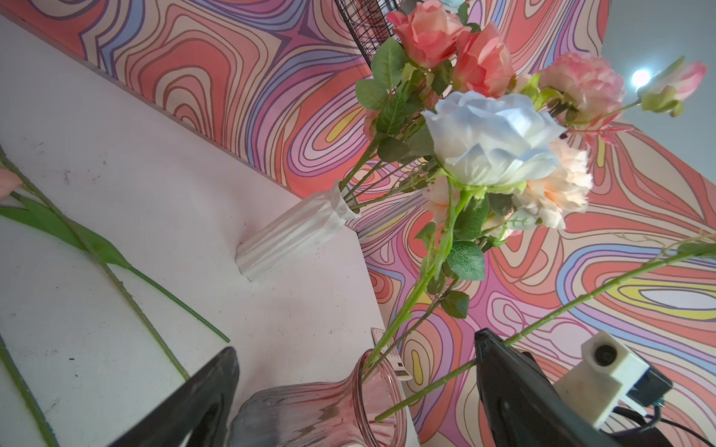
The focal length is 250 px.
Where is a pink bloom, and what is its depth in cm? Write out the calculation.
Pixel: (483, 73)
Endpoints: (458, 55), (510, 62)
Apparent size = sqrt((510 - 458)^2 + (62 - 55)^2) = 52 px
Real size ≈ 5.4 cm
Distance from the camera = focal length * real size / apparent size = 250 * 5.4 / 52 = 26.0 cm
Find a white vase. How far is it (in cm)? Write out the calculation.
Pixel: (311, 222)
Endpoints: (281, 215), (307, 253)
Apparent size = sqrt((307 - 281)^2 + (253 - 215)^2) = 46 px
Real size ≈ 7.6 cm
Distance from the camera = focal length * real size / apparent size = 250 * 7.6 / 46 = 41.3 cm
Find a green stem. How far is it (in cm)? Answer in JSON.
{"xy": [155, 334], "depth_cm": 31.0}
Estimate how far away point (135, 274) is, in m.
0.322
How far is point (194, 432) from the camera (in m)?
0.079
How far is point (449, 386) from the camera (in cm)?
75.8
